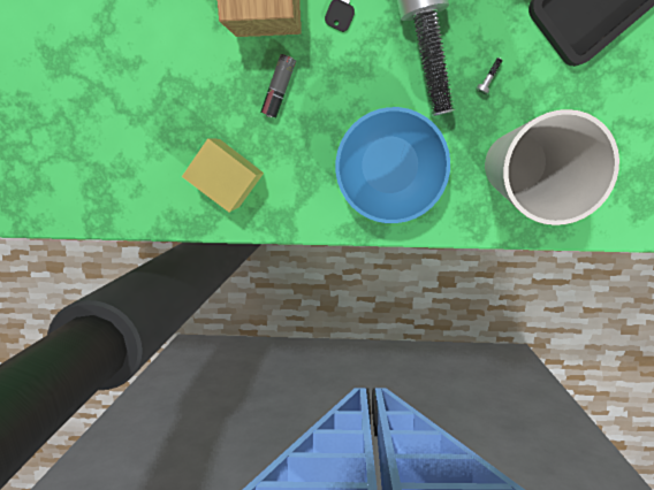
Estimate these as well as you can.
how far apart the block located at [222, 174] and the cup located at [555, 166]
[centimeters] Approximately 27.4 centimetres
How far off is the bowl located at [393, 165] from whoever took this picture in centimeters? Approximately 43.0 centimetres
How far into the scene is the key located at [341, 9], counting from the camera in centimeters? Approximately 40.9 centimetres
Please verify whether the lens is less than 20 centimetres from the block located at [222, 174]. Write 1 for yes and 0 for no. 0
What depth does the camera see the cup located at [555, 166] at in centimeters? Approximately 40.6 centimetres
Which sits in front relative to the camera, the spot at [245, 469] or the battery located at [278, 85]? The battery located at [278, 85]
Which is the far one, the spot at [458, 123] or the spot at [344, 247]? The spot at [344, 247]
